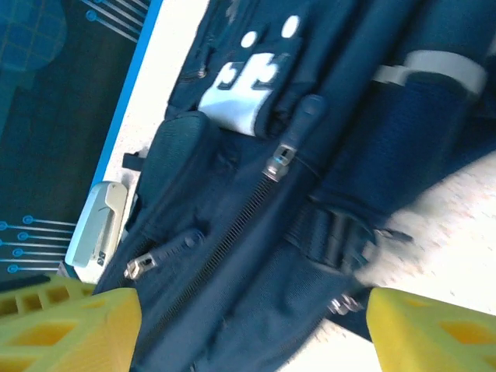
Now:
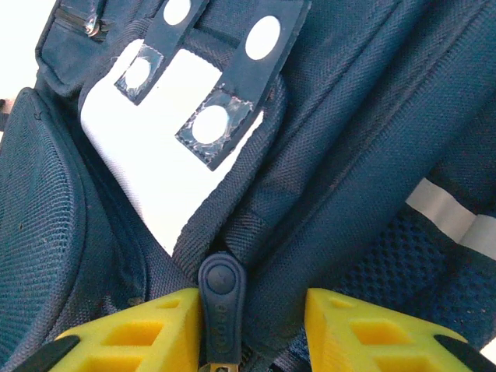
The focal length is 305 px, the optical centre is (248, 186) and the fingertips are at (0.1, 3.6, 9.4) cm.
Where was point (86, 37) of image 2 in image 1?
[199, 79]
